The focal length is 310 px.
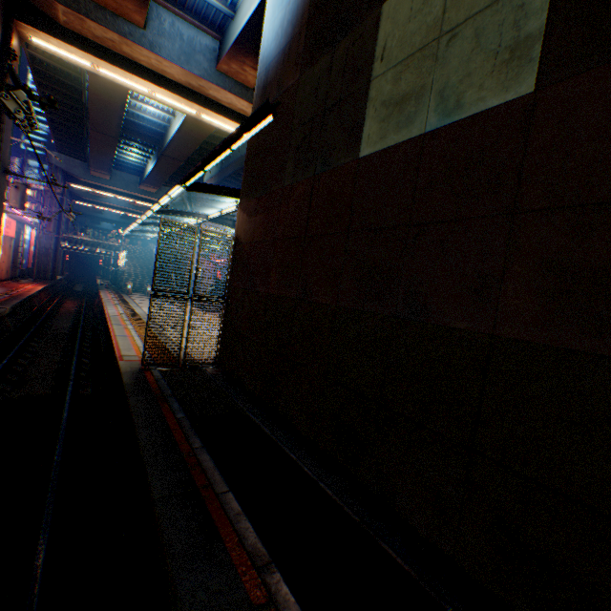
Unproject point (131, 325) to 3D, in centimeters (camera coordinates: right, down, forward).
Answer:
(-961, 108, 1684)

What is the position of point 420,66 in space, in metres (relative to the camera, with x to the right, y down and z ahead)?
(1.94, -4.02, 5.14)

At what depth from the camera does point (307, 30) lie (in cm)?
834

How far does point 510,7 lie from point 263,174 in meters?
6.97

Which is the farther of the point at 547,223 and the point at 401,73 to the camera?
the point at 401,73

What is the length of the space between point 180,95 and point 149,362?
47.4ft

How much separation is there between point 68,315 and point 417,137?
89.8ft

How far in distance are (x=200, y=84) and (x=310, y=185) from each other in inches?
519

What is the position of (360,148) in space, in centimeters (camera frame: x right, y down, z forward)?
(111, -316, 616)

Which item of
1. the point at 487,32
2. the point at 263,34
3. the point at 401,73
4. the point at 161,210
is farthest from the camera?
the point at 161,210

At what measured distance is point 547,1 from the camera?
369cm

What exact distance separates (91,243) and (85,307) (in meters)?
21.4

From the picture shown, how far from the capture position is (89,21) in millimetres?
12766

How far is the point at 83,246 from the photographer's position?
43688 mm

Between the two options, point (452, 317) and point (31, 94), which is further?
point (31, 94)

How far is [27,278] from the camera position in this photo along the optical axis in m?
35.7

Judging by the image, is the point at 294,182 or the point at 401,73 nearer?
the point at 401,73

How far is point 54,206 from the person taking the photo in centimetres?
3725

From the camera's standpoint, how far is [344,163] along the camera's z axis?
21.4ft

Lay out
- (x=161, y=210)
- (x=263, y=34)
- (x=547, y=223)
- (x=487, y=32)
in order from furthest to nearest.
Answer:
(x=161, y=210) → (x=263, y=34) → (x=487, y=32) → (x=547, y=223)

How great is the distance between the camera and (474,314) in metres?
4.03

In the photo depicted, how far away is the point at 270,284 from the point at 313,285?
204cm

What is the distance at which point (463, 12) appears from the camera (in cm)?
459
